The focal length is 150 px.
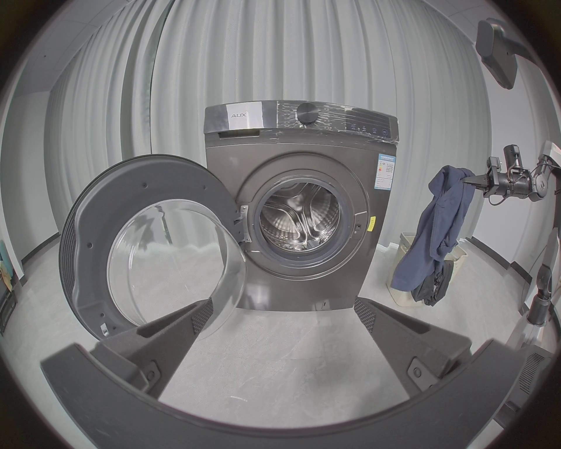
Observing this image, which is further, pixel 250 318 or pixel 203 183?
pixel 250 318

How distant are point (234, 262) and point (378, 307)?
34.6 cm

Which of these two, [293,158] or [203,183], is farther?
[293,158]

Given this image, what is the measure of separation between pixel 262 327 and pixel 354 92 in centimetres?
145.9

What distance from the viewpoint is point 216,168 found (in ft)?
1.380

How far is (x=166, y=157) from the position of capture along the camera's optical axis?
0.229 m

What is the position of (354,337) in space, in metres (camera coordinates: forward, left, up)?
(0.533, -0.333, -0.508)

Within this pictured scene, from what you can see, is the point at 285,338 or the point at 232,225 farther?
the point at 285,338

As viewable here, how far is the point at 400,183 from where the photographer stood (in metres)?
0.963

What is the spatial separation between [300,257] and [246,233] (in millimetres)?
227

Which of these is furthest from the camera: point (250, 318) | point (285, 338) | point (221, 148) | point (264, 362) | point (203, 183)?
point (250, 318)

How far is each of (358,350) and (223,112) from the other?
0.980 meters

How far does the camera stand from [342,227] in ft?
1.629

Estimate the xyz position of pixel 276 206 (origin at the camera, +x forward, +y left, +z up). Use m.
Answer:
(0.768, 0.020, 0.088)

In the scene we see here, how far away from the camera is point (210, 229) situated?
1.073 ft

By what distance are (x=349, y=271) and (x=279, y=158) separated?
0.490 m

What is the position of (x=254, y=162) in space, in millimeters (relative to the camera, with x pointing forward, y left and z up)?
(413, 73, 176)

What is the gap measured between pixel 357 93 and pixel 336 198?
0.877m

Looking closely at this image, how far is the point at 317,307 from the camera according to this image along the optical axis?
0.652 m

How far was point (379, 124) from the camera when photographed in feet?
1.136

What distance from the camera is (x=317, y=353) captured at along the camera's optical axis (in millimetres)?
486

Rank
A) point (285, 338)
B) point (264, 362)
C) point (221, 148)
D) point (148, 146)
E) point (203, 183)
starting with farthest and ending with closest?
point (148, 146) > point (285, 338) > point (264, 362) > point (221, 148) > point (203, 183)

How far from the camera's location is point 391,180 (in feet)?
1.361
